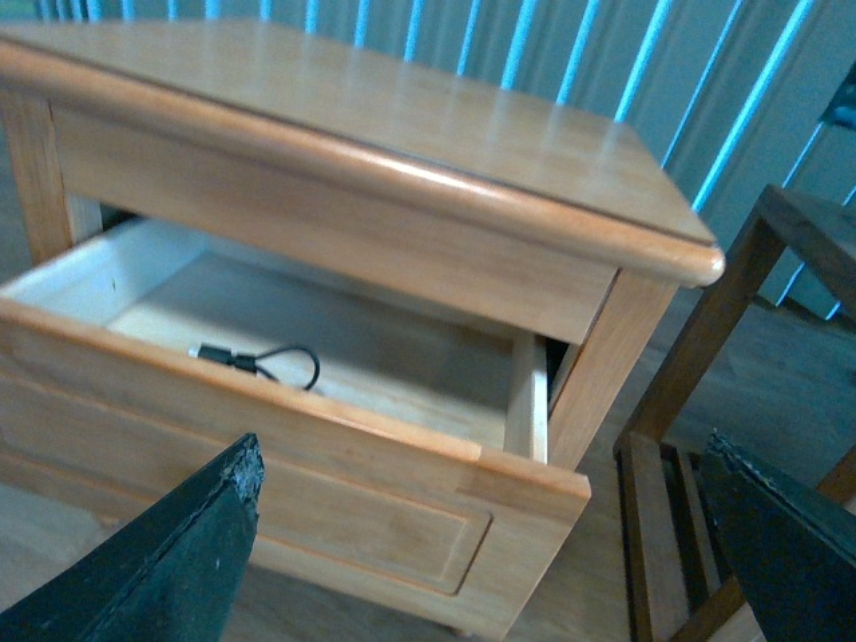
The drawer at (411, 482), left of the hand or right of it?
Left
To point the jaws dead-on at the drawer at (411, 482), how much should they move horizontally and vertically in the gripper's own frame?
Left: 0.017 m; down: 0.130 m
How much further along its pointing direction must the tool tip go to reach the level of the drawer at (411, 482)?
Approximately 0.116 m
